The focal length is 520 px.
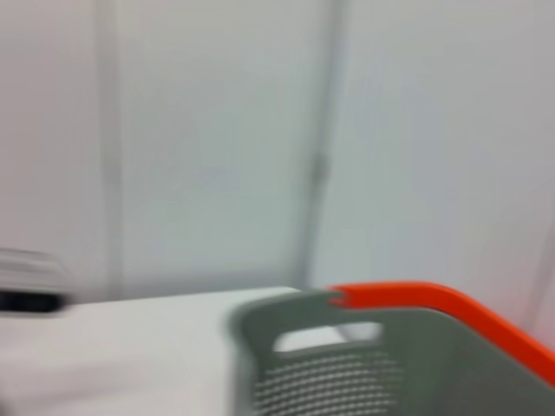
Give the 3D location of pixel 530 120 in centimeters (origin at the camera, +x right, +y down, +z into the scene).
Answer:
(38.4, -14.0, 82.3)

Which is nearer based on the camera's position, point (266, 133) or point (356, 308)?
point (356, 308)

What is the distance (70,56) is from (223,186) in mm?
264

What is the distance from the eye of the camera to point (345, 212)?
0.807 metres

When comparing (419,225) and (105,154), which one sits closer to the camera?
(105,154)

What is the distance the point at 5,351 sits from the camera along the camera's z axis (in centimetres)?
61.9

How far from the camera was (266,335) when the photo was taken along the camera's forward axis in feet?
1.477

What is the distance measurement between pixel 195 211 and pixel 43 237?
206 millimetres

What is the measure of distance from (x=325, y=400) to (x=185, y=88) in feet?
1.398

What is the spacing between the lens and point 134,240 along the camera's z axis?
2.498ft

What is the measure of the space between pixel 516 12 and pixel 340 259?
1.435 feet

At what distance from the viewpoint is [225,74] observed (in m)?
0.707

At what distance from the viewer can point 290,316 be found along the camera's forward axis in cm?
45.7

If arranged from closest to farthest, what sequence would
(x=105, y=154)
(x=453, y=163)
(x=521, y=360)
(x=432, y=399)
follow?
1. (x=521, y=360)
2. (x=432, y=399)
3. (x=105, y=154)
4. (x=453, y=163)

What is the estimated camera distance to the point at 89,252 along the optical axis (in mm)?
745

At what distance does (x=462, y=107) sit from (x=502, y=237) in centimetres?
26.0

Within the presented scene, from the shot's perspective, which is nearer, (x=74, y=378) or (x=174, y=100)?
(x=74, y=378)

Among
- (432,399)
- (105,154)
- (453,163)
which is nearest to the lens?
(432,399)

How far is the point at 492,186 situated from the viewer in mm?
858

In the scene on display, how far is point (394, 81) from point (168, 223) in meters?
0.380

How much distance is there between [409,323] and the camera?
0.518 m

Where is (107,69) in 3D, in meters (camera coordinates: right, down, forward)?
(-0.216, -0.174, 0.651)

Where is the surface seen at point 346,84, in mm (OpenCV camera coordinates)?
(88, -175, 730)
